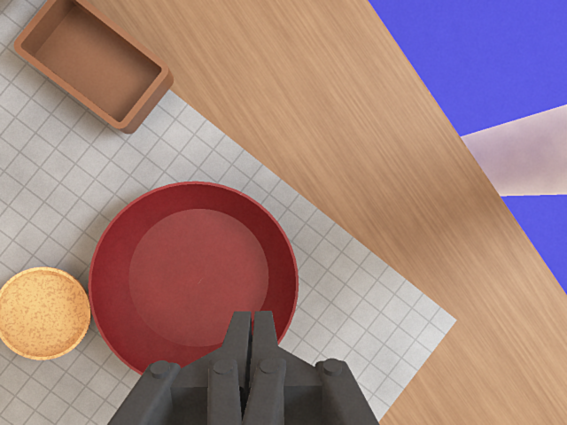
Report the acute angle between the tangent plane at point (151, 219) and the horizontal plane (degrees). About 54 degrees
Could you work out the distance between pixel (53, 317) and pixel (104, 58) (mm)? About 183 millimetres
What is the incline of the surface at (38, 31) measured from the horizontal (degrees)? About 89 degrees
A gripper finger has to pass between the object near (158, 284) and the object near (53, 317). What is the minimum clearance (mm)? About 14 millimetres
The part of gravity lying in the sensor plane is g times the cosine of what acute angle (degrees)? About 85 degrees
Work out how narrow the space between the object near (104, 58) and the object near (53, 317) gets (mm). About 103 millimetres
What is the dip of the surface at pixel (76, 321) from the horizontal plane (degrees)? About 1 degree
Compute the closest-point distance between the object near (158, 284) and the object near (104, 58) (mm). About 46 millimetres
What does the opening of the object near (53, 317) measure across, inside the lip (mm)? About 59 millimetres
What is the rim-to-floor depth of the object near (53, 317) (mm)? About 10 millimetres
